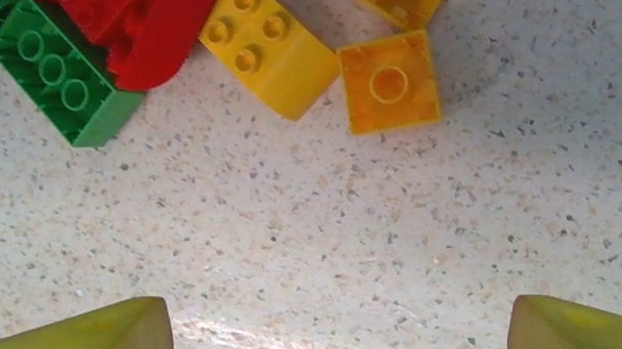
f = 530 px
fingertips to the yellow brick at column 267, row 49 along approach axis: 12 cm.
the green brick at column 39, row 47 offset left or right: Left 13 cm.
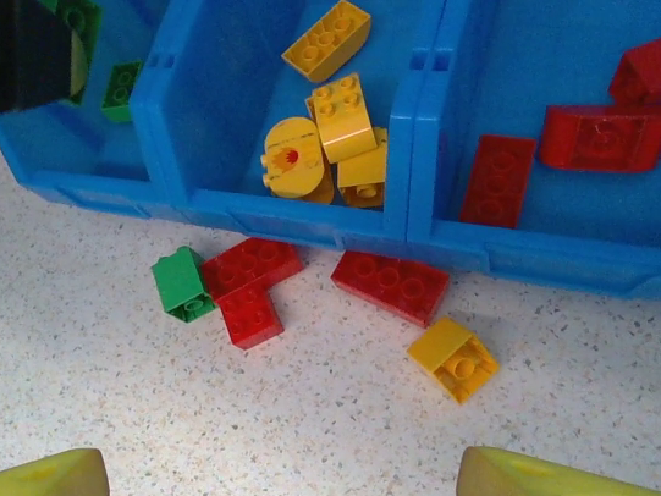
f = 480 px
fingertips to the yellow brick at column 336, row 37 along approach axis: 34 cm.
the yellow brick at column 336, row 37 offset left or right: Right 4 cm.
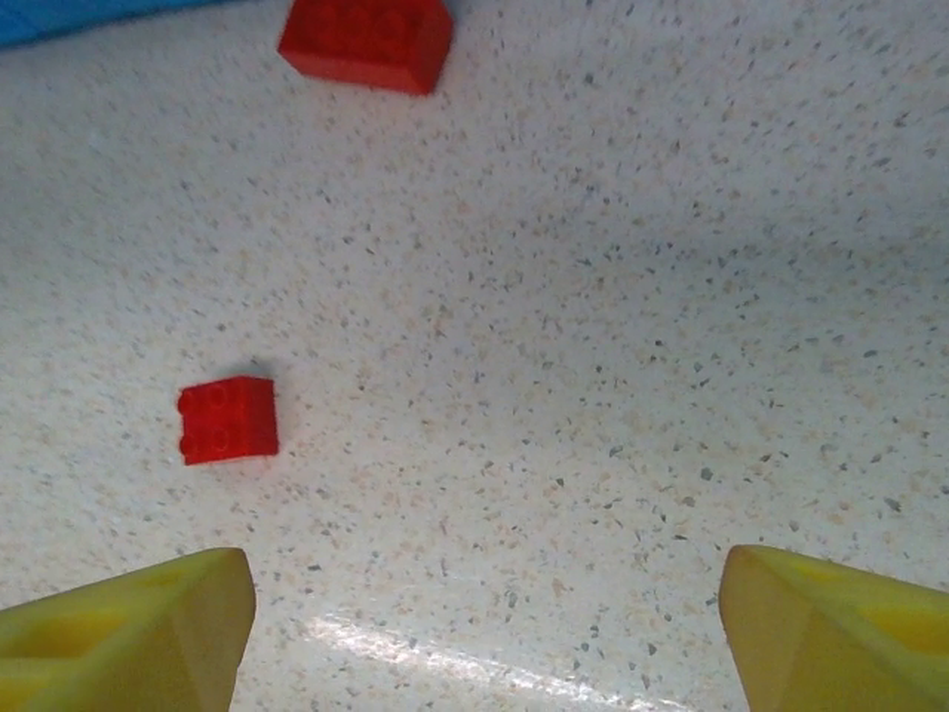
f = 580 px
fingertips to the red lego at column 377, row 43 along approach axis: 18 cm.
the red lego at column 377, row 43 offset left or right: Left 4 cm.
